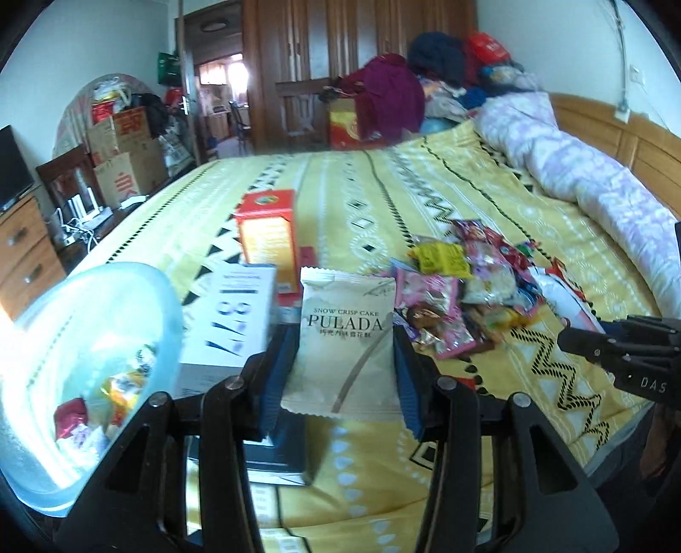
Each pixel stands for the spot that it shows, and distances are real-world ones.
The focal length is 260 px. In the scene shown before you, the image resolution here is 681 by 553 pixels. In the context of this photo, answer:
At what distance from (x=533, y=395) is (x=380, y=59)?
1919 millimetres

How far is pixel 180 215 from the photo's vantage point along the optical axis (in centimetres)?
65.3

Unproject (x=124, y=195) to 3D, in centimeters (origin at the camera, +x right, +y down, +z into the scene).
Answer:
(-127.7, -45.1, 113.7)

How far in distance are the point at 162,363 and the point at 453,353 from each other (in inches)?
12.38

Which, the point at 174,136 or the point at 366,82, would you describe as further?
the point at 174,136

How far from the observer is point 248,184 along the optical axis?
32.33 inches

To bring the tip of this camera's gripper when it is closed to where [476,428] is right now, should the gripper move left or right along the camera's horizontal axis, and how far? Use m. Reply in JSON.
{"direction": "right", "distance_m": 0.038}

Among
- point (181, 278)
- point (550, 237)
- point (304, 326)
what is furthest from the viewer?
point (550, 237)

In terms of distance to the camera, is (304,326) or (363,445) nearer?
(304,326)

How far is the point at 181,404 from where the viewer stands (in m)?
0.07

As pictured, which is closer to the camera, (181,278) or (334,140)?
(181,278)

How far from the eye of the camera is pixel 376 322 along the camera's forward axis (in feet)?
0.36

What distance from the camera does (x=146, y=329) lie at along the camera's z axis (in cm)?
31.1

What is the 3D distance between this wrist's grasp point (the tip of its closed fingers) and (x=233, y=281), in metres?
0.13

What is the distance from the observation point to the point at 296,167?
0.96m

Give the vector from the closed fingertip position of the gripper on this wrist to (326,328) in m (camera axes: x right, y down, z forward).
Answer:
(-0.004, -0.010, -0.022)

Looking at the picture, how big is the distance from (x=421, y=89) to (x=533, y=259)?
1.40 metres

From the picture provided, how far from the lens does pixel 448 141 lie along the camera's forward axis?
3.751ft

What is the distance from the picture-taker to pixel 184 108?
1.55 meters

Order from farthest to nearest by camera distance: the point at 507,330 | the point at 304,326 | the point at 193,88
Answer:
the point at 193,88 > the point at 507,330 > the point at 304,326

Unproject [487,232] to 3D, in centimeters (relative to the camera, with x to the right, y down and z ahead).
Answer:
(27.8, -7.1, 42.0)

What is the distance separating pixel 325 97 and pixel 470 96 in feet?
3.04

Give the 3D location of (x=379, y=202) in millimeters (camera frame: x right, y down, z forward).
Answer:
(115, -181, 668)

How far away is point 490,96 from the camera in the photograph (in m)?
1.09

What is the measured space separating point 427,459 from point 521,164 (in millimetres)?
1032

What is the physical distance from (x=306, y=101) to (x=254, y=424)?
205.2 cm

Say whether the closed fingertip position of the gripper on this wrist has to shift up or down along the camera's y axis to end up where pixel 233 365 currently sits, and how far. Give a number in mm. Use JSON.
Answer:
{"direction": "down", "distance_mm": 27}
